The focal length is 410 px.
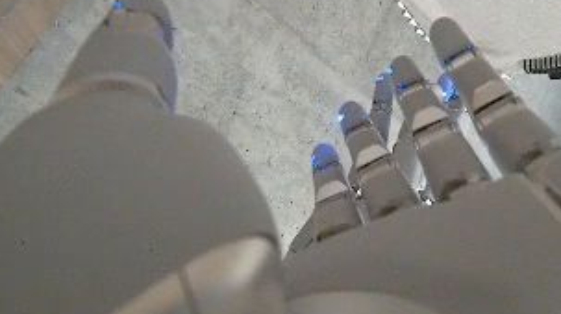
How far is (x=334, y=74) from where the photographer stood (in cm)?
86.0

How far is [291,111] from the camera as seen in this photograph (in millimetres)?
826

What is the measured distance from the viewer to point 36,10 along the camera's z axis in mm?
501

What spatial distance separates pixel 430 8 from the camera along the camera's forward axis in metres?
0.869

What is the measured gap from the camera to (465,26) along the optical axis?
861 mm

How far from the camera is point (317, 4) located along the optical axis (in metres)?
0.834

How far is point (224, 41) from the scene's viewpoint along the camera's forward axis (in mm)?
766

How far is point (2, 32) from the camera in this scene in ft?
1.442

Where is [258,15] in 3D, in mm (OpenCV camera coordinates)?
(-38, -250, 787)

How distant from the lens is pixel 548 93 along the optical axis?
1.154 meters

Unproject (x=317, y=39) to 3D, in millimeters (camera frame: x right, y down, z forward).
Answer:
(80, -225, 839)

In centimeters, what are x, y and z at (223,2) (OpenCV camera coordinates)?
(-9.9, -26.0, 76.0)
